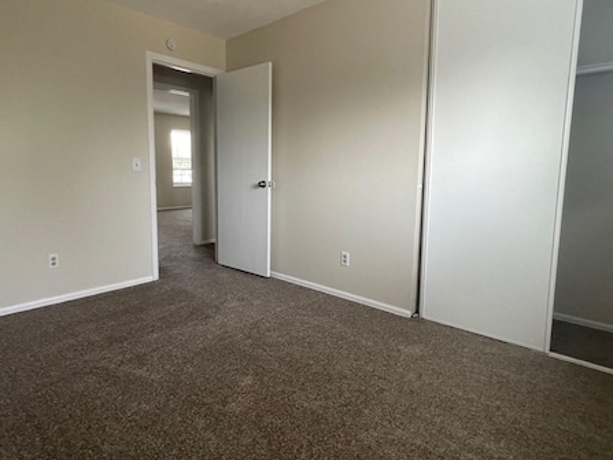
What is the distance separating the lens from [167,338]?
2337 millimetres

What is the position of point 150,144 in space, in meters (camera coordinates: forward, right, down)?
(3.30, -1.54, -0.83)

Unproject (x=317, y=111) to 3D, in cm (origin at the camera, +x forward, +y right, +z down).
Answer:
(318, 8, -108)

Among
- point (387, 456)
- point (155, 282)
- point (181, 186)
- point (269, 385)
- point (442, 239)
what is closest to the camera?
point (387, 456)

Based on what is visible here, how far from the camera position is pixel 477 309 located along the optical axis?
101 inches

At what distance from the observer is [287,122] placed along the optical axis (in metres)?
3.43

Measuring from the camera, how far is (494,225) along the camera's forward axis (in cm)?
244

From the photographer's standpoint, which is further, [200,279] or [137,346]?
[200,279]

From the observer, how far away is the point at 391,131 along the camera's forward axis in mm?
2761

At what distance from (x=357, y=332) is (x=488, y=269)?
3.25 ft

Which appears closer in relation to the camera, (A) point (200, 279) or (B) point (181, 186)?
(A) point (200, 279)

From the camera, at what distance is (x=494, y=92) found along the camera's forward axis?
7.68 feet

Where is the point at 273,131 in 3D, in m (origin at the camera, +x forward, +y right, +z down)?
(3.55, -0.35, -1.01)

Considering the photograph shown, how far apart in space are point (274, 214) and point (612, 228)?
2.70 m

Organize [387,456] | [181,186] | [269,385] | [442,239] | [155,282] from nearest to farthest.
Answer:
[387,456]
[269,385]
[442,239]
[155,282]
[181,186]

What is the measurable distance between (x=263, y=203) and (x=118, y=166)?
4.64ft

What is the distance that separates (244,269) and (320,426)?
243cm

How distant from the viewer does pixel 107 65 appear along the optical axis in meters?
2.93

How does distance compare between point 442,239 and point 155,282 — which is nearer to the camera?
point 442,239

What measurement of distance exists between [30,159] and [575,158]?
4.15m

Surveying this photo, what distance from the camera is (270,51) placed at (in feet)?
11.3

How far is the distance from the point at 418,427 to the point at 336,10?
3035mm

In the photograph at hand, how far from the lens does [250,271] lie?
12.6ft
